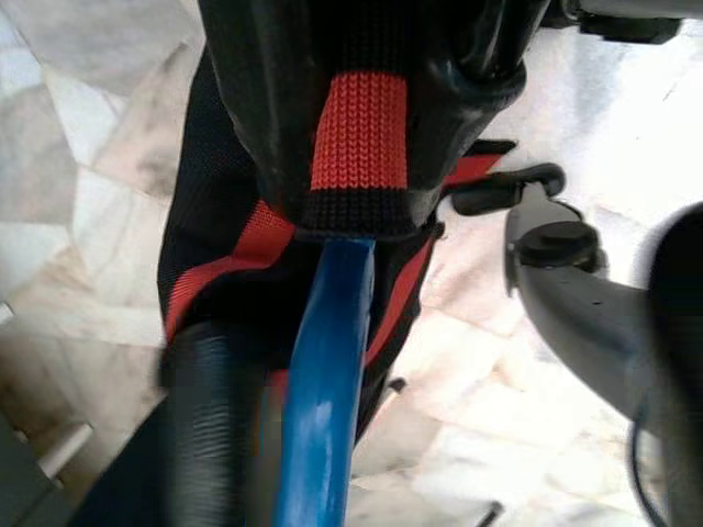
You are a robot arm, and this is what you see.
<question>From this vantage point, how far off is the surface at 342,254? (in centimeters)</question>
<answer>Approx. 8.5cm.</answer>
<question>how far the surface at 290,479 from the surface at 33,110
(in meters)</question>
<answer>Approx. 1.046m.</answer>
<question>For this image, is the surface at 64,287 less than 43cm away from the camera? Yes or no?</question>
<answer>No.</answer>
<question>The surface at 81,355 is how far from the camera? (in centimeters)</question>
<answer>Approx. 107.0cm.</answer>
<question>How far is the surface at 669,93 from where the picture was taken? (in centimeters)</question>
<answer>Approx. 67.2cm.</answer>
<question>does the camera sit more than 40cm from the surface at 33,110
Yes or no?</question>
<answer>Yes.</answer>
